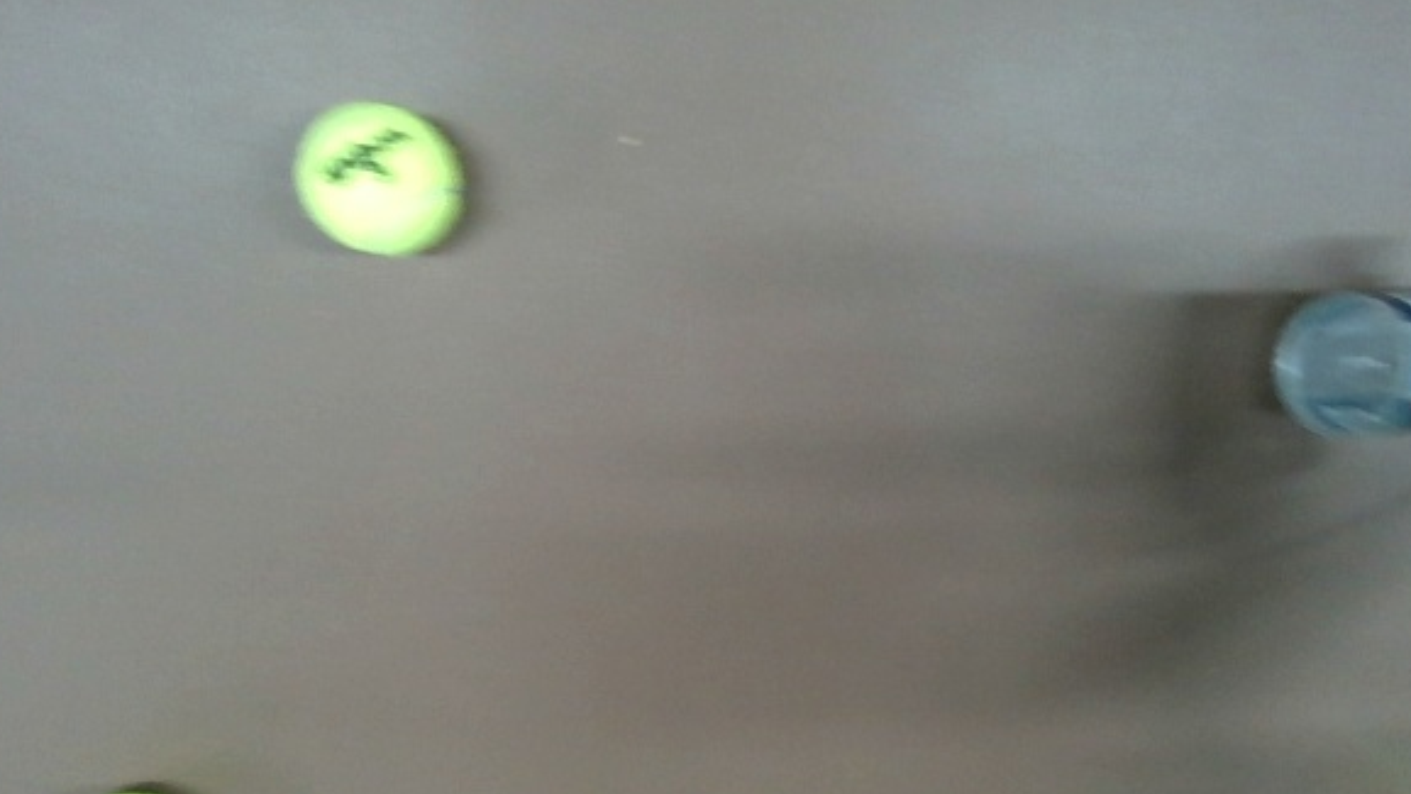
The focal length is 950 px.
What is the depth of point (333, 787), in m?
0.594
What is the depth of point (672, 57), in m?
0.477
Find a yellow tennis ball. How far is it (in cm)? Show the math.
Position in the image: (377, 174)
Edges: (294, 179), (462, 179)
Apparent span = 462 - 294 = 168 px
Actual span ≈ 7.5 cm
Distance from the camera = focal length × actual span / apparent span = 950 × 7.5 / 168 = 42.4 cm
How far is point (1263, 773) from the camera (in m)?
0.694
